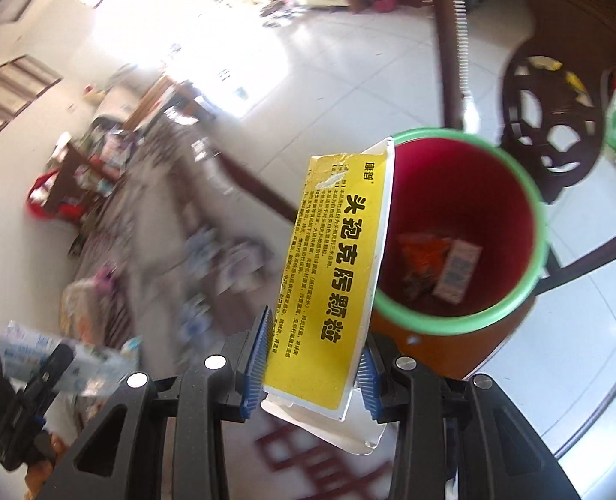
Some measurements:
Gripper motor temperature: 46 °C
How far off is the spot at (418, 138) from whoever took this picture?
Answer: Around 0.296 m
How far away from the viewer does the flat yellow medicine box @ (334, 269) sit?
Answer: Around 0.098 m
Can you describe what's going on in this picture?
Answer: A black and blue gripper is holding up a flattened yellow carton printed with Chinese text in a home with a pale tiled floor. Behind it is a red bin with a green rim and some litter inside, next to dark carved wooden furniture. The left side of the room is blurry and cluttered with assorted items.
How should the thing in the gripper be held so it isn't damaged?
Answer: Gently, since thin card creases easily.
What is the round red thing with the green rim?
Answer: A waste bin.
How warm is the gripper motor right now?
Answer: 46 °C
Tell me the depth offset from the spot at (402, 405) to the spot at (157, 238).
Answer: Around 0.297 m
